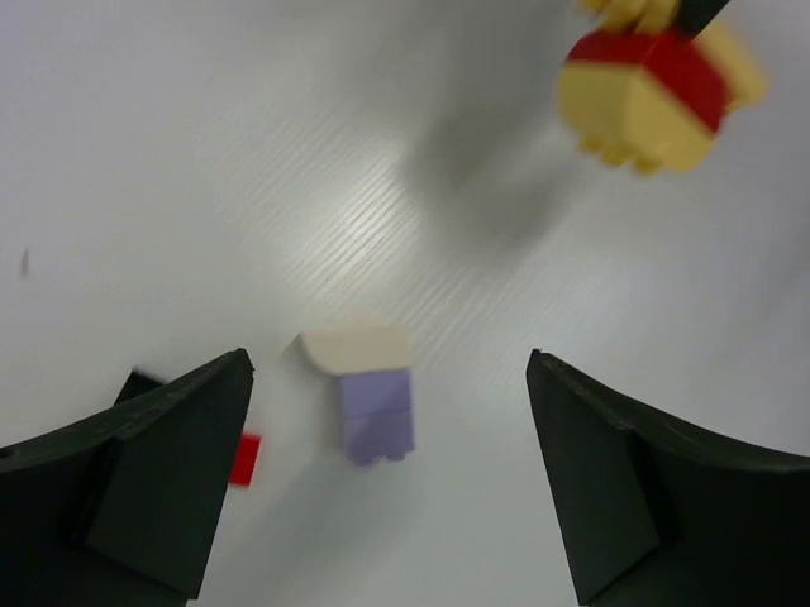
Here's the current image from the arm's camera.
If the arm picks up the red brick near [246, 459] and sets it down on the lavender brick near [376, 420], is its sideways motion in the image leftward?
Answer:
No
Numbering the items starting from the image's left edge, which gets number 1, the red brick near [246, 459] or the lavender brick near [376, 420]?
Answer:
The red brick
